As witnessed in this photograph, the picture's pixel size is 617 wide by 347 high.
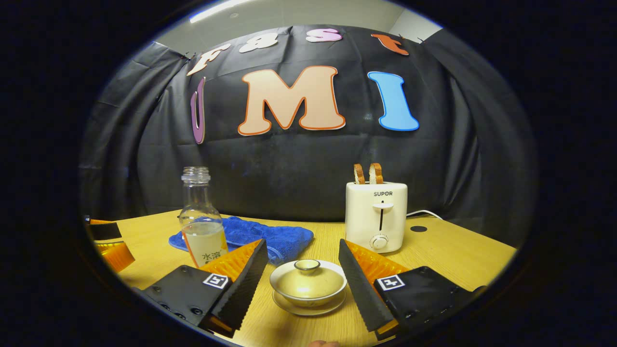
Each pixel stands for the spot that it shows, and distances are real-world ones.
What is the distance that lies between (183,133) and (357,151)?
2.659ft

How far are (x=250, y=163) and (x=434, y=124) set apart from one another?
733mm

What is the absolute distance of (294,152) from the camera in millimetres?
511

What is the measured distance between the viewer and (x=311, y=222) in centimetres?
56.5

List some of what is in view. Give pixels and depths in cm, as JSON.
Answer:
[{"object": "cup", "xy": [309, 287], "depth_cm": 12.0}]

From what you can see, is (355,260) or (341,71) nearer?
(355,260)

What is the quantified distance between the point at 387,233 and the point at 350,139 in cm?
35.5

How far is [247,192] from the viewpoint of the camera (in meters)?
0.56

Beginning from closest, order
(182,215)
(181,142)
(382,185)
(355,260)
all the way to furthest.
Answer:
(355,260)
(182,215)
(382,185)
(181,142)

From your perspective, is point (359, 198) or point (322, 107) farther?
point (322, 107)

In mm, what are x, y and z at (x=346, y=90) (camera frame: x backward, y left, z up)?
(-468, -141, 366)

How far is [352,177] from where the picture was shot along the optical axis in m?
0.50

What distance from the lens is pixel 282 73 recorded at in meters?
0.48

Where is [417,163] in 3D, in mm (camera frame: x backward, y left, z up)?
(-447, -388, 57)

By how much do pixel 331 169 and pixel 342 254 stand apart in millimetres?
395

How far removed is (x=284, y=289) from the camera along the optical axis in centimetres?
11.9

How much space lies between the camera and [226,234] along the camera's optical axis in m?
0.32

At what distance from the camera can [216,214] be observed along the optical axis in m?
0.18
